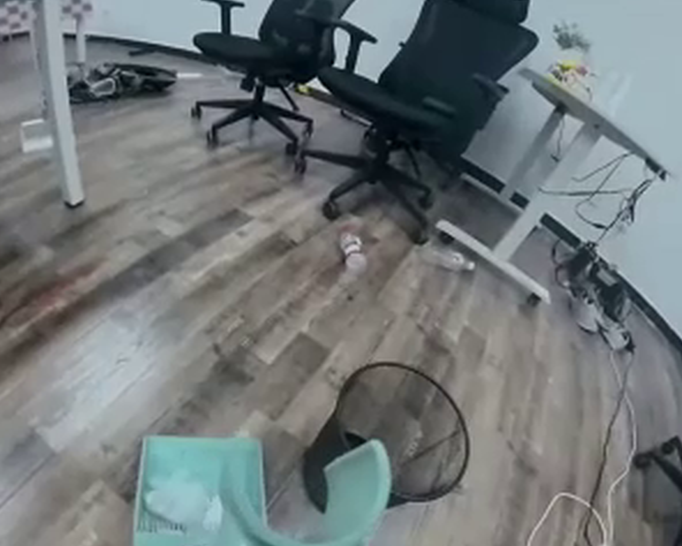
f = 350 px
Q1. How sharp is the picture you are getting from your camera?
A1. It is somewhat soft and blurry, with little fine detail.

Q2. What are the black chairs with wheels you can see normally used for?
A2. They are normally used for sitting at a desk while working.

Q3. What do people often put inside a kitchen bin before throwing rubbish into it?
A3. A bin liner or bag

Q4. Would you say the trash can seen at (411,431) is behind the point at (17,249), depth-wise, from the camera's view?
A4. No.

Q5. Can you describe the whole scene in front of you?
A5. I see a room with a wood-look floor, pale walls, black wheeled chairs and white-legged tables. A black mesh bin and a teal scoop-like item holding something whitish are in the foreground. Bottles lie on the floor, and loose cables hang and trail on the right.

